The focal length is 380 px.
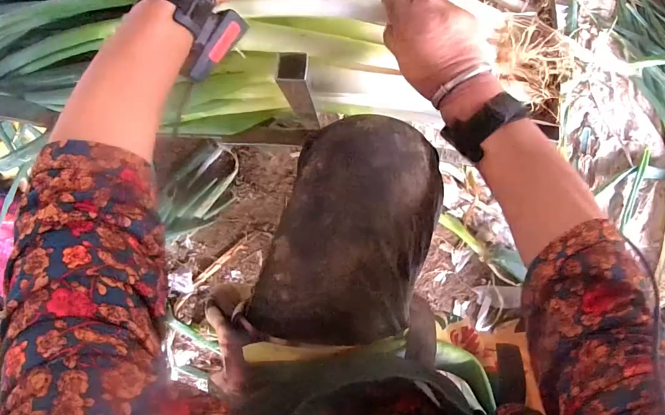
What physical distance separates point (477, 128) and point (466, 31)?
8.9 centimetres

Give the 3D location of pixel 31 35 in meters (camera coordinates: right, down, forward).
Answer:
(-0.361, -0.220, 0.321)

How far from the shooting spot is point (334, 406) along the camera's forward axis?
0.731 feet

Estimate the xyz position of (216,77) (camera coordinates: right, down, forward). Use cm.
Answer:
(-12.2, -14.0, 37.8)

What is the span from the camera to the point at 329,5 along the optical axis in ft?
1.066

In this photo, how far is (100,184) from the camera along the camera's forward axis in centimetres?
19.8

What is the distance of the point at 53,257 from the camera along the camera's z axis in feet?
0.524

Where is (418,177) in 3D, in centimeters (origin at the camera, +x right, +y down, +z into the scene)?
(6.4, -2.3, 28.1)

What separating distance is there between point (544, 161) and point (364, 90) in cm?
31.1

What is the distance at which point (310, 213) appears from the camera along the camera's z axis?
297mm

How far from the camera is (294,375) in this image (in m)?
0.279

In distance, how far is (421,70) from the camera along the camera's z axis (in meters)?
0.305

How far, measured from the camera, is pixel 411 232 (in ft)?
0.974

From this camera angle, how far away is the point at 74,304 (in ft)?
0.487
